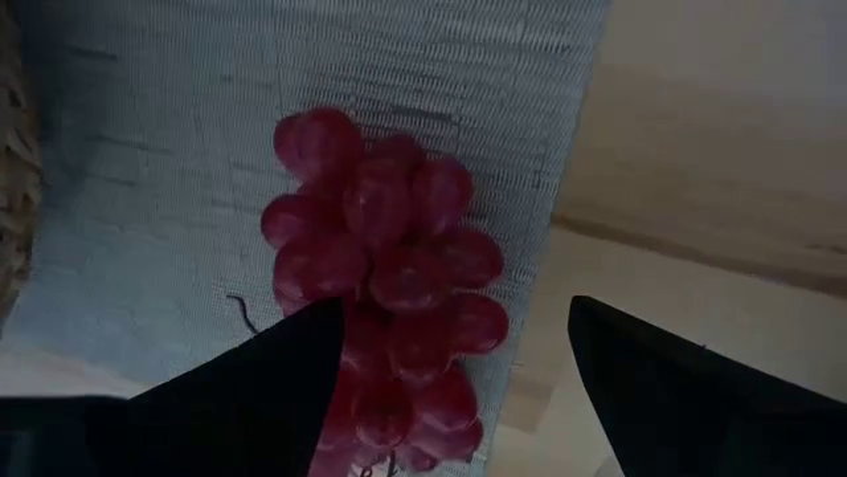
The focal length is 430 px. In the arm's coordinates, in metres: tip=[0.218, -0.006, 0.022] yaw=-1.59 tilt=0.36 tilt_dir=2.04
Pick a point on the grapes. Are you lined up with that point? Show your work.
Grapes: at (387, 301)
Where the gripper would land: (470, 306)
Error right in the image ≈ -0.019 m
Error up in the image ≈ 0.006 m
Image right, in the arm's axes = (cos(yaw), sin(yaw)) = (cos(-1.59), sin(-1.59)) = (-0.019, -1.000)
Image up, in the arm's axes = (-sin(yaw), cos(yaw)) = (1.000, -0.019)
Move = error right × image right + error up × image up = -0.019 × (-0.019, -1.000) + 0.006 × (1.000, -0.019) = (0.006, 0.019) m
New position = tip + move = (0.218, -0.006) + (0.006, 0.019) = (0.224, 0.013) m
Length of the move = √(0.006² + 0.019²) = 0.01992 m
Lined up (within 0.02 m)? 0.01992 < 0.02, so yes
